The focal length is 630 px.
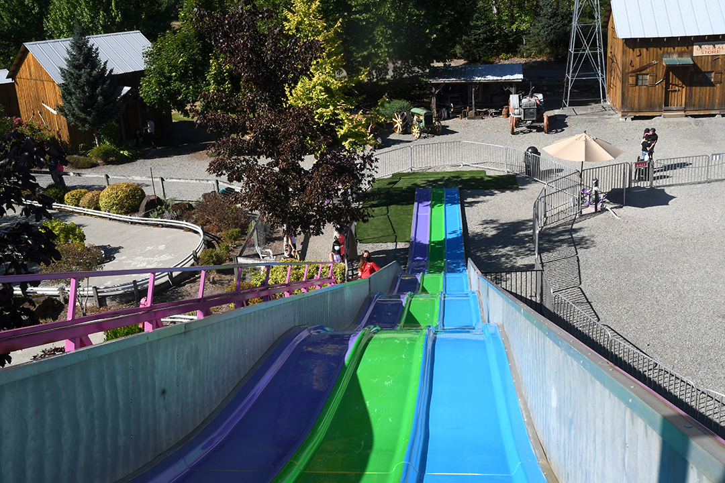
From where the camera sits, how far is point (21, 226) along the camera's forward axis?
727 cm

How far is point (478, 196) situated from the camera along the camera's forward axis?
23594mm

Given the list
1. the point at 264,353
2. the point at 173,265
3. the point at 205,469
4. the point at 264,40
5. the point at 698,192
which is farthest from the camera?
the point at 698,192

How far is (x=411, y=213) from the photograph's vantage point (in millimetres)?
22594

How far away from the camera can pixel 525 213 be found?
2134 cm

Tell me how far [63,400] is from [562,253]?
51.1 feet

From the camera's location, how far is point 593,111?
34031 mm

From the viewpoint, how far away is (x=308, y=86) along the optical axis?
1691cm

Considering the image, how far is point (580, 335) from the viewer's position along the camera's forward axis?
517 inches

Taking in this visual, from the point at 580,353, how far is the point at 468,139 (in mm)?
28241

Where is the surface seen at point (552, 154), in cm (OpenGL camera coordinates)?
(628, 287, -2073)

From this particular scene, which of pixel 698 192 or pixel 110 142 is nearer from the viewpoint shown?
pixel 698 192

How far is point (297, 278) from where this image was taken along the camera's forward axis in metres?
15.7

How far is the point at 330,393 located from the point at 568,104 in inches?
1329

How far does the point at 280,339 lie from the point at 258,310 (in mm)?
817

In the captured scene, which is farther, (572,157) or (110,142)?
(110,142)

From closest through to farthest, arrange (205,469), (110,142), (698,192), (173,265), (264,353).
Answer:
(205,469) → (264,353) → (173,265) → (698,192) → (110,142)

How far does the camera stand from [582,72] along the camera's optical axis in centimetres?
4250

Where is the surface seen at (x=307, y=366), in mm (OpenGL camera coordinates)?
(-564, -1275, -6395)

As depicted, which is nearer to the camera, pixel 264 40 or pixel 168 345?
pixel 168 345

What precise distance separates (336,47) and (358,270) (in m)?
7.43

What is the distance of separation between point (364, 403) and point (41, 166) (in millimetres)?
4580

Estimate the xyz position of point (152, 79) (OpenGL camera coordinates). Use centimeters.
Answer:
(-1060, 817, -3164)
